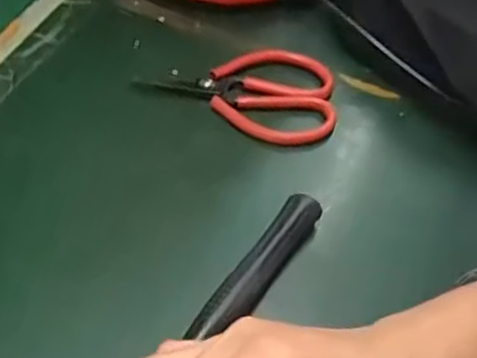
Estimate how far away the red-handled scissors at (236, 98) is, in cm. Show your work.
Edge pixels: (136, 85), (333, 85)
True size across the view ≈ 14.9 cm
Size in pixels = 333 − 136 = 197 px
Focal length ≈ 650 px
Depth = focal length × true size ÷ size in pixels = 650 × 14.9 ÷ 197 = 49.2 cm
